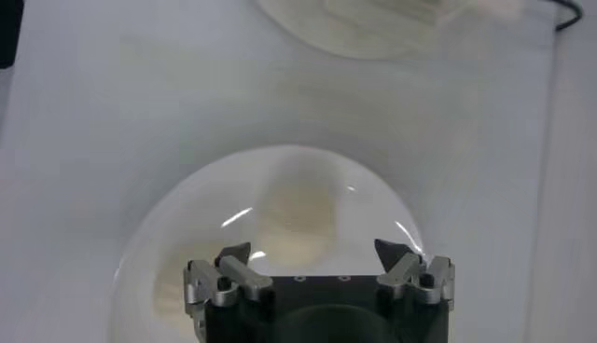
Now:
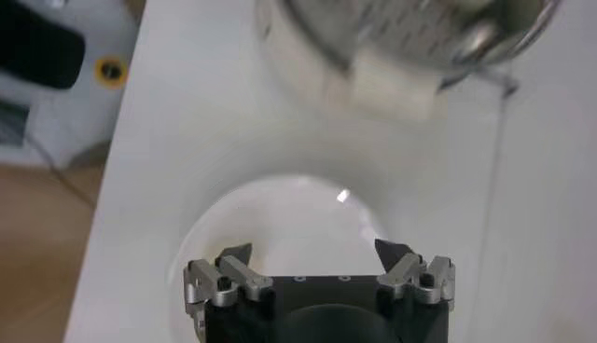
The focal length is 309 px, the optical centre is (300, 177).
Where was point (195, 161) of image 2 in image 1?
[141, 134]
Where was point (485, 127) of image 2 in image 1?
[534, 73]
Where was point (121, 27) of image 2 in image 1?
out of view
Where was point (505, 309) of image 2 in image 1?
[568, 308]
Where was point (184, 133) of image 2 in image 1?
[121, 94]
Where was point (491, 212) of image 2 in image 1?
[545, 185]
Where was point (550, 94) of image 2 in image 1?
out of view
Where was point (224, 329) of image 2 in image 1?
on the gripper
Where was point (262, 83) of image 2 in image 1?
[232, 18]
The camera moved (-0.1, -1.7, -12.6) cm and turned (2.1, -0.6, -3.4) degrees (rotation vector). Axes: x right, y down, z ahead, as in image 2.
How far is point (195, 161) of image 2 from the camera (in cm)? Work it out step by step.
In image 1: (141, 134)
Lens distortion: small
Without the rotation = (141, 134) rotated by (-2.1, 0.6, 3.4) degrees = (148, 137)
Parallax in x = 148 - 195 = -47 px
Pixels from centre = 148 - 300 = -152 px
Depth = (focal length × move right - pixels from centre × move ahead) / parallax = (309 × (-0.1) - (-152) × (-12.6)) / (-47) = (-30.9 - 1915.2) / (-47) = -1946.1 / (-47) = 41.4 cm
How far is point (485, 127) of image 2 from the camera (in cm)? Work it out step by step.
In image 1: (534, 73)
Lens distortion: small
Without the rotation = (534, 73) rotated by (-2.1, 0.6, 3.4) degrees = (542, 99)
Parallax in x = 542 - 485 = 57 px
Pixels from centre = 542 - 300 = 242 px
Depth = (focal length × move right - pixels from centre × move ahead) / parallax = (309 × (-0.1) - 242 × (-12.6)) / 57 = (-30.9 - (-3049.2)) / 57 = 3018.3 / 57 = 53.0 cm
